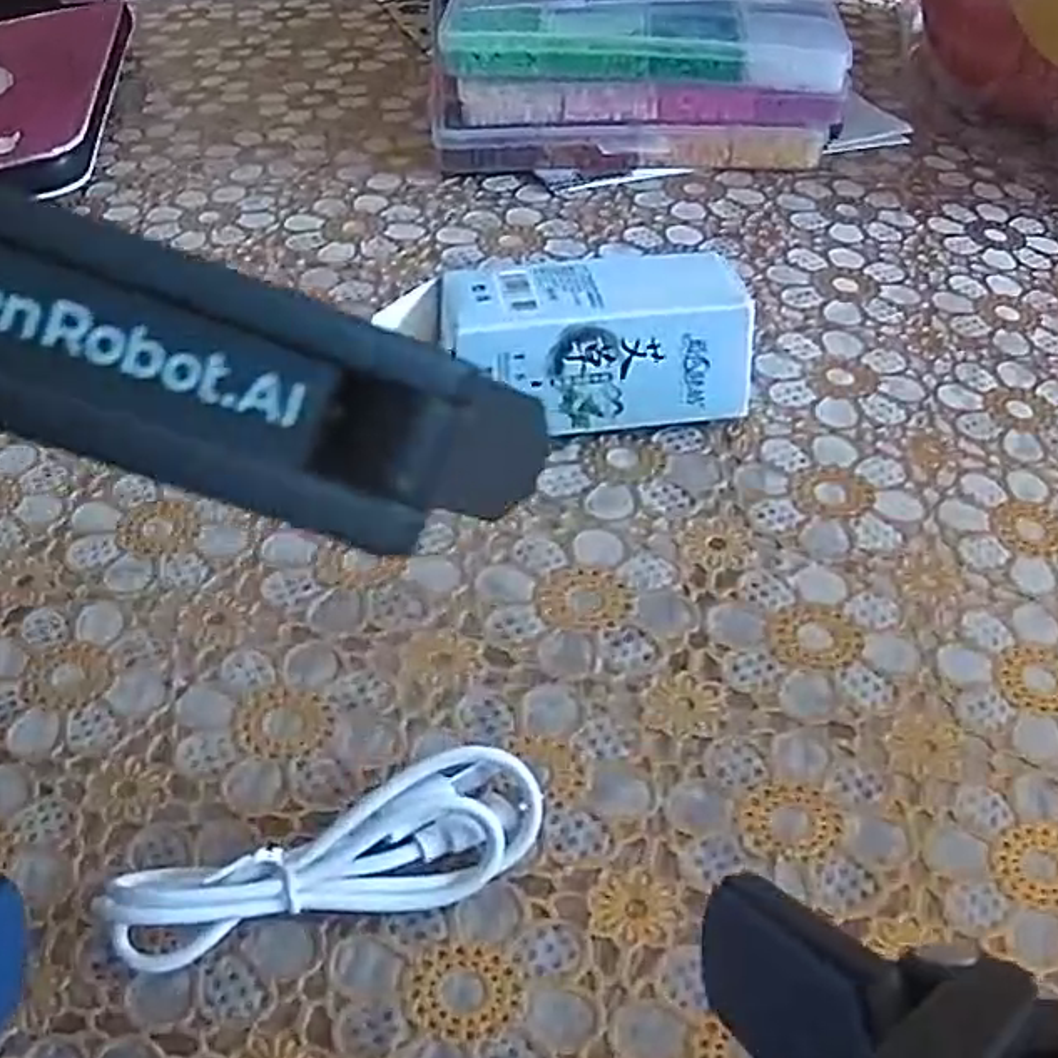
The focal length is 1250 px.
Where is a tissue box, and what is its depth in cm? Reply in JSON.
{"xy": [615, 345], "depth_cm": 27.3}
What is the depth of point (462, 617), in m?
0.256
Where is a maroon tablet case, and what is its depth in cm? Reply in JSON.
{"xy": [2, 102], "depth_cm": 42.5}
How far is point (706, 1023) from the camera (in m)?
0.189
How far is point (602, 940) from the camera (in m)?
0.202
